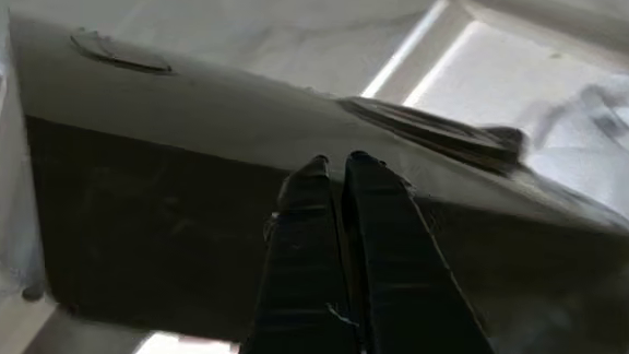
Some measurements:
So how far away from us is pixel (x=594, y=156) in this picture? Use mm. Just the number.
571

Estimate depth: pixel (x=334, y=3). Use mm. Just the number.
827

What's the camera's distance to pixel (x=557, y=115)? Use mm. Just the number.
620

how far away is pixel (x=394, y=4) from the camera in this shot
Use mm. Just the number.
853

